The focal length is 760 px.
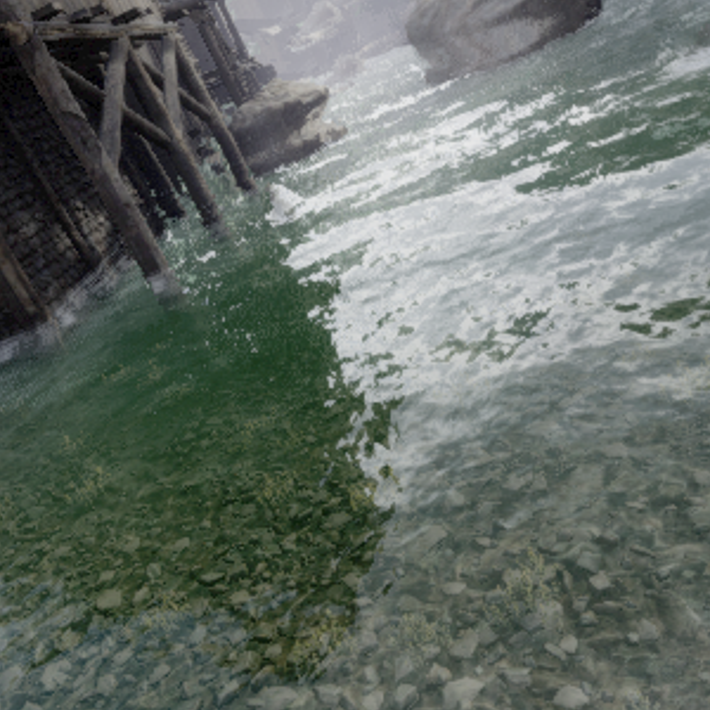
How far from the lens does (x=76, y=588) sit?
5.93m

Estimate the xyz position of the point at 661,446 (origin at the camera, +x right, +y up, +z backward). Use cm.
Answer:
(200, -61, -492)

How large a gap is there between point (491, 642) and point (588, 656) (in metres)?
0.51

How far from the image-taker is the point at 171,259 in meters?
16.3

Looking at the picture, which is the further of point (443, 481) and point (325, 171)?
point (325, 171)

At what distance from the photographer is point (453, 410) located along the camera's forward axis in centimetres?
636

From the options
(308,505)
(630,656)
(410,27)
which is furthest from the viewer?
(410,27)

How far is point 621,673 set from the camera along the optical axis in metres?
3.51

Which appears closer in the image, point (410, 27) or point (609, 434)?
point (609, 434)

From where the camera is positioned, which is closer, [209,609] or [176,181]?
[209,609]

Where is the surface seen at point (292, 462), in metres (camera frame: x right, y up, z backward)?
(-0.54, -0.94, -6.43)

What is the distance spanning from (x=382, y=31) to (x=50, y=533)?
5310cm

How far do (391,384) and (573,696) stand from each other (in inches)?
160

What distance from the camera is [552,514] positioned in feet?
15.5

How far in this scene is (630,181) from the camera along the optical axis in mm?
9800

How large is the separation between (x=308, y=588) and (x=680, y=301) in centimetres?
403

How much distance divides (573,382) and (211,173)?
67.3 feet

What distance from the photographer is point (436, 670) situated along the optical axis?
3877 mm

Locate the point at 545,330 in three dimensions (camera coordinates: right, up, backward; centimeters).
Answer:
(177, 21, -706)

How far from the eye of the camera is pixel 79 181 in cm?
1660

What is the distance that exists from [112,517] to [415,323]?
373 cm

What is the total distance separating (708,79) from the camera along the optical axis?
41.0 feet

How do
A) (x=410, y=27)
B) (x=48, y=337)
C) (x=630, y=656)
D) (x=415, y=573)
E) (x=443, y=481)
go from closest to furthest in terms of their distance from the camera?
(x=630, y=656) → (x=415, y=573) → (x=443, y=481) → (x=48, y=337) → (x=410, y=27)
